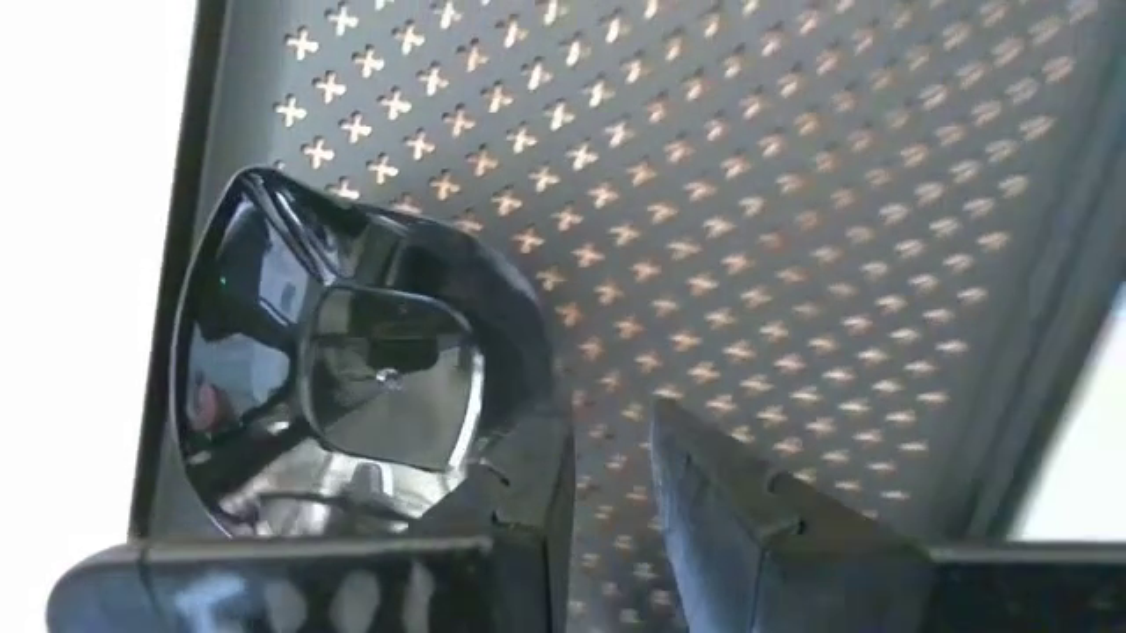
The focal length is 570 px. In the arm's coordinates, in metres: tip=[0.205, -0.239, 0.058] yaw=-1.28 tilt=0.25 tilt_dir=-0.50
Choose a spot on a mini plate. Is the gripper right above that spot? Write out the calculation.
Mini plate: at (352, 378)
Spot straight below the gripper: (572, 360)
Offset right in the image ≈ -0.058 m
Offset up in the image ≈ -0.003 m
Image right, in the arm's axes = (cos(yaw), sin(yaw)) = (cos(-1.28), sin(-1.28)) = (0.287, -0.958)
Image up, in the arm's axes = (-sin(yaw), cos(yaw)) = (0.958, 0.287)
Move = offset right × image right + offset up × image up = -0.058 × (0.287, -0.958) + (-0.003) × (0.958, 0.287) = (-0.020, 0.055) m
Target = tip + move = (0.205, -0.239) + (-0.020, 0.055) = (0.185, -0.184) m
Length of the move = √((-0.020)² + 0.055²) = 0.059 m
Lined up (within 0.02 m)? 0.059 ≥ 0.02, so no
